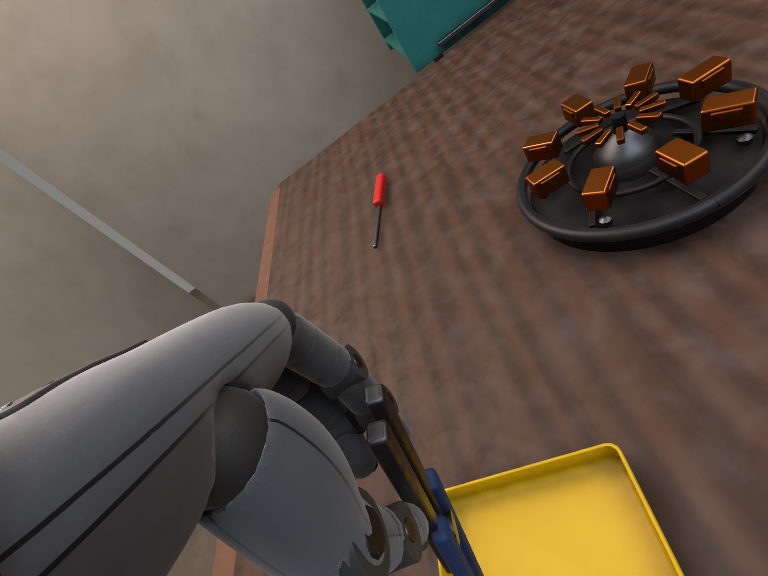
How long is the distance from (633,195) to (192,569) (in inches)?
76.37

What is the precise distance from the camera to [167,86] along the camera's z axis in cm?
191.3

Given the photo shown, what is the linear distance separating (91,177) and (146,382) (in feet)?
8.635

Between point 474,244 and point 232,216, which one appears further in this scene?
point 232,216

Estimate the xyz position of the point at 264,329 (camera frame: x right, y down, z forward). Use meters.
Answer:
(-0.033, 0.012, 0.109)

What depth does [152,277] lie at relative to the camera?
8.322ft

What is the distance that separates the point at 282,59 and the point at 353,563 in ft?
7.317

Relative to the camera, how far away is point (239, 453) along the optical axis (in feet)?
0.250

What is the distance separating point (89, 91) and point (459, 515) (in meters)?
2.404

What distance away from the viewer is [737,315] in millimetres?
361

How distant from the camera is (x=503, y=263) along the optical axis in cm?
56.8

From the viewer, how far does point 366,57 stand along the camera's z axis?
6.458 feet

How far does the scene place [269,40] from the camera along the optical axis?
1.862 meters

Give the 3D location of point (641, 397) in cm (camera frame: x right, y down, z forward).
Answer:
(24.0, 10.2, 36.5)

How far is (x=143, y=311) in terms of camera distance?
2329 millimetres

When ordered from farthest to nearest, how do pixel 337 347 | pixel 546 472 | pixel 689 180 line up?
pixel 689 180 > pixel 546 472 > pixel 337 347

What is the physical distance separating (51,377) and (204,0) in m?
1.792

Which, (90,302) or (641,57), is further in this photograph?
(90,302)

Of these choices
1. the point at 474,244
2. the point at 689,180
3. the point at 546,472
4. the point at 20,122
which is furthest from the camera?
the point at 20,122

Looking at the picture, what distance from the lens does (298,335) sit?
13.9 centimetres

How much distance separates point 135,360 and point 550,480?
388 mm

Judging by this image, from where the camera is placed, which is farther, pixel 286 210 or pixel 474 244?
pixel 286 210

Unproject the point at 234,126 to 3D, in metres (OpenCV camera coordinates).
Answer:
(-0.790, -0.853, 2.070)
